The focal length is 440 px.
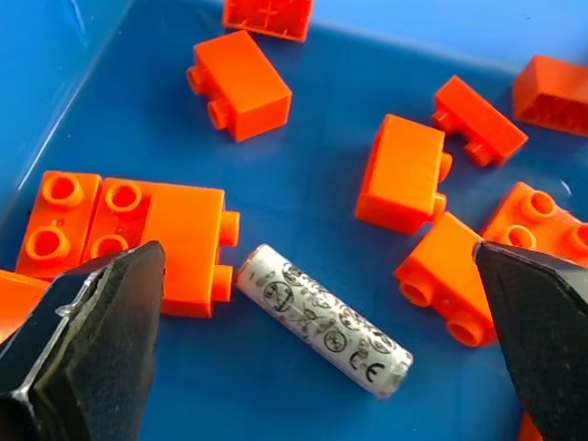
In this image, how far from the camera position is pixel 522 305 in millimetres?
83

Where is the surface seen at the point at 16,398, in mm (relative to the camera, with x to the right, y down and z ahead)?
(-34, 22, 52)

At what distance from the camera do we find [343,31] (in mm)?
173

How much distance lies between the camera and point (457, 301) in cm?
11.7

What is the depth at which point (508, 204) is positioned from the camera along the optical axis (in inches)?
5.40

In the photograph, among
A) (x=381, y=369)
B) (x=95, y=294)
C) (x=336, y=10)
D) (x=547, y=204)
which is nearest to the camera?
(x=95, y=294)

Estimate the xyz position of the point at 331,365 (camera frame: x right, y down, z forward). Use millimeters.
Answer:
(10, 38, 118)

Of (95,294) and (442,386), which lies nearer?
(95,294)

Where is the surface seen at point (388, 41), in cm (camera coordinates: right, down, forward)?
(3.7, -7.1, 17.4)

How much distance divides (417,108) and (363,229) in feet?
0.19

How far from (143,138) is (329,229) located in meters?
0.07

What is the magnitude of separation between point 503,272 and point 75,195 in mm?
102

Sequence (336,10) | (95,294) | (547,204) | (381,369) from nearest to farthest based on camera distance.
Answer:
1. (95,294)
2. (381,369)
3. (547,204)
4. (336,10)

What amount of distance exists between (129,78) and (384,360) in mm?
123

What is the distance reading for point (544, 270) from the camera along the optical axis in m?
0.08

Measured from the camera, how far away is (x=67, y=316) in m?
0.06

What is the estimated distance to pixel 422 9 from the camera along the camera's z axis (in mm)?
163

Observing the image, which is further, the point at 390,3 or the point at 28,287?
the point at 390,3

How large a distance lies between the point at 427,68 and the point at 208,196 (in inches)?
4.24

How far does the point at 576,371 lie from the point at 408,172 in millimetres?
71

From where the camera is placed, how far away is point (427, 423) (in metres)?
0.11

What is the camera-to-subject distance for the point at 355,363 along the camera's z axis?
0.11m

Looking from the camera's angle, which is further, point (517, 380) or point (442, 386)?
point (442, 386)
